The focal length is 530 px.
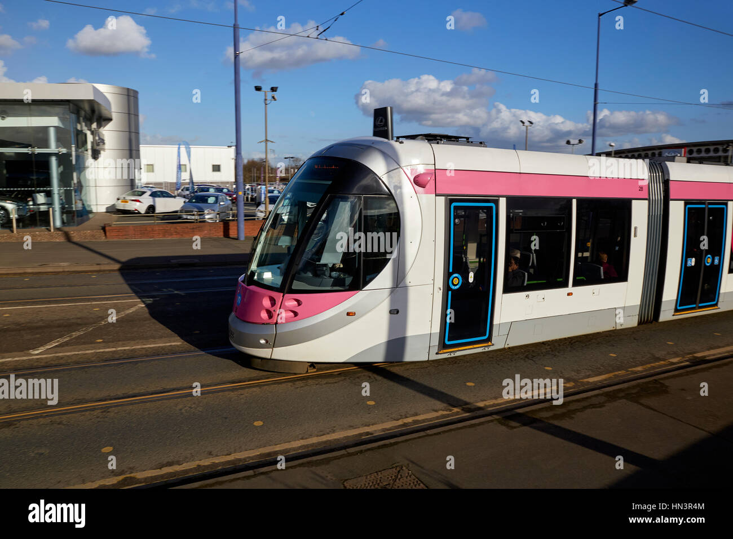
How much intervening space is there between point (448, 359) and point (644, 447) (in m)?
3.13

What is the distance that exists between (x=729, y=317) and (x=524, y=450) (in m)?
8.62

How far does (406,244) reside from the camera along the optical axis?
6.86m

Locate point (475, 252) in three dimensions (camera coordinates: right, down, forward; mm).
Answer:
(1533, -243, 7488)

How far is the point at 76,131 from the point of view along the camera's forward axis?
2577 centimetres

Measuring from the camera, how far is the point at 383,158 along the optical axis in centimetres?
684

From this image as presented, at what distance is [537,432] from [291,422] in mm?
2613

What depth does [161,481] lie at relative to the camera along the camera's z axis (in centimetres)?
447

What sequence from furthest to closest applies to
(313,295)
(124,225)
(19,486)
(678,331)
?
(124,225) → (678,331) → (313,295) → (19,486)

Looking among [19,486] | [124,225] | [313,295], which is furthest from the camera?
[124,225]

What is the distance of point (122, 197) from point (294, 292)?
29.6 metres

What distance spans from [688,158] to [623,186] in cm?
364

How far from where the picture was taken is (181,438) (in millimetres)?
5238

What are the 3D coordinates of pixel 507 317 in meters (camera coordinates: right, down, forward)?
(2.10, 0.71, 7.93)

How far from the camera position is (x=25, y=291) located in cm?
1202

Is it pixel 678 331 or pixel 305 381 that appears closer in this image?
pixel 305 381

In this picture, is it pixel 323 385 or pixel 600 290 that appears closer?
pixel 323 385

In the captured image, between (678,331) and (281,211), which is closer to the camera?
(281,211)

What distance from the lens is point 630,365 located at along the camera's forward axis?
7.94 m

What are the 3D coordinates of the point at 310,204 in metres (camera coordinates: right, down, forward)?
(-0.72, -0.83, 6.77)

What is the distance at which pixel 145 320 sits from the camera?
9.72 m

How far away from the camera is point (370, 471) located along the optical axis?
4.70 meters

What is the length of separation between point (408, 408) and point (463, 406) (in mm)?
671
